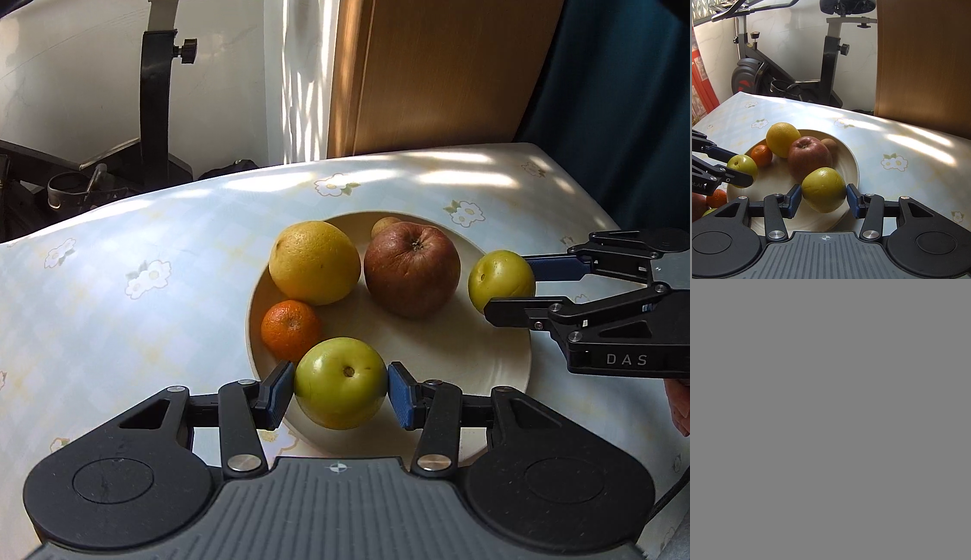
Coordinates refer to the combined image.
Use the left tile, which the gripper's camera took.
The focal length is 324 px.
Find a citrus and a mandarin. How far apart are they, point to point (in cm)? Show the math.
Citrus: at (315, 263), depth ≈ 19.2 cm
Mandarin: at (291, 329), depth ≈ 18.6 cm
Offset across the image ≈ 4.2 cm
Depth offset = 19.2 - 18.6 = 0.6 cm
Straight-line distance = √(offset across the image² + depth offset²) = √(4.2² + 0.6²) = 4.2 cm
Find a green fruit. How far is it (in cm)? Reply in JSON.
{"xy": [340, 383], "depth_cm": 13.4}
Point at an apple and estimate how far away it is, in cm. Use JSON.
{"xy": [411, 270], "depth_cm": 19.3}
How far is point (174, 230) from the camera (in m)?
0.269
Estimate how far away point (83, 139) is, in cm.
63.0
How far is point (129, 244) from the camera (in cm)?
25.5
